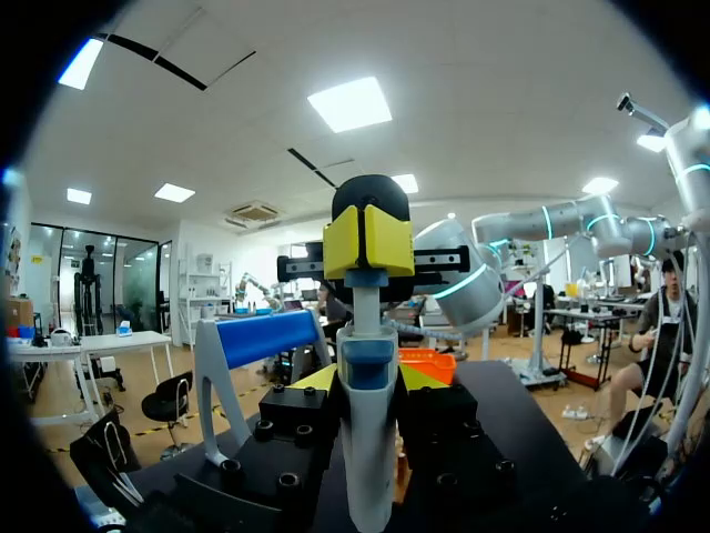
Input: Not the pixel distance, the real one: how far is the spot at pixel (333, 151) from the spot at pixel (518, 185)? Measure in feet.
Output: 9.9 ft
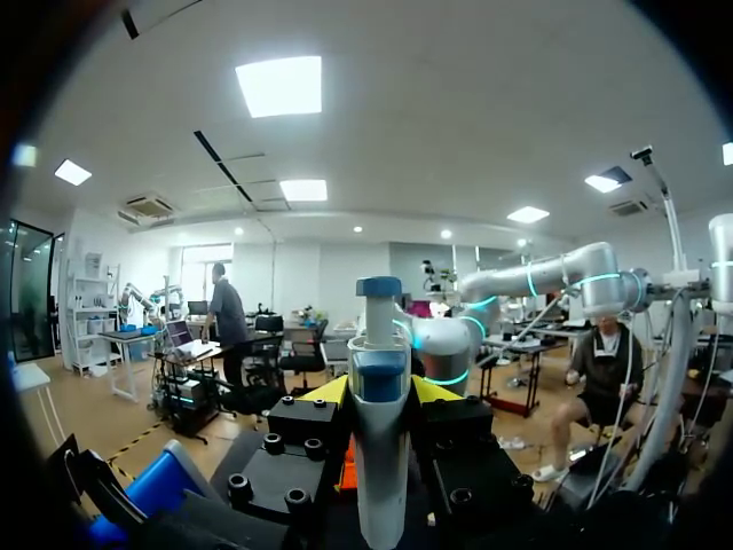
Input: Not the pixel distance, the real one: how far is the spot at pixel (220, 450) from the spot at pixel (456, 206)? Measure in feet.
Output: 14.3 ft
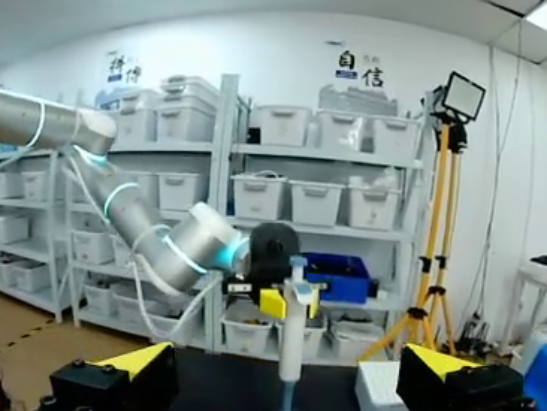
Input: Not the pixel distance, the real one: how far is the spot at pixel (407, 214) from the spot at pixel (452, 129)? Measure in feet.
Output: 2.1 ft
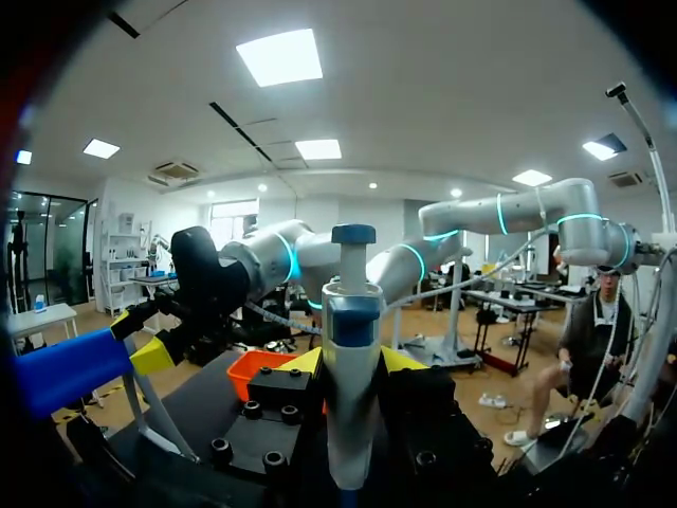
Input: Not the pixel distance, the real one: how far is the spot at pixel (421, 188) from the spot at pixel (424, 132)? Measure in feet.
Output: 7.2 ft
